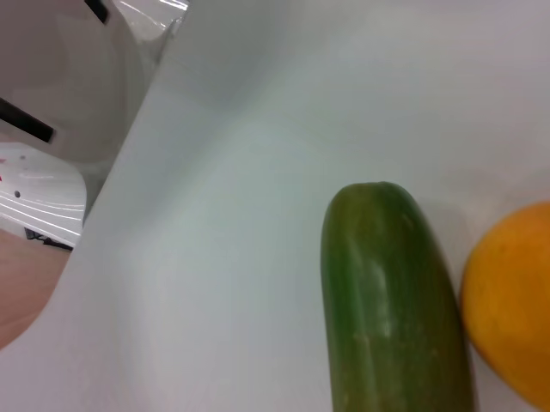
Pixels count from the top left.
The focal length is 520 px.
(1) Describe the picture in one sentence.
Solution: A dark green cucumber or zucchini lies beside a partly visible round orange fruit on a white surface, with a blurry grey shape and clear plastic at the upper left.
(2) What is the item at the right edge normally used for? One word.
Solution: Eating
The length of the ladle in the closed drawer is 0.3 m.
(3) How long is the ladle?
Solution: 0.3 m
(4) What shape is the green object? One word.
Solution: Cylindrical
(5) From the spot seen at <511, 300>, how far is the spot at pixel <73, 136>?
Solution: 66.8 cm
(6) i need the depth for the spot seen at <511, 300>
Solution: 16.2 cm
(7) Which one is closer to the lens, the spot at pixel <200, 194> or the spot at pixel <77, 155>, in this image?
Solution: The spot at pixel <200, 194>
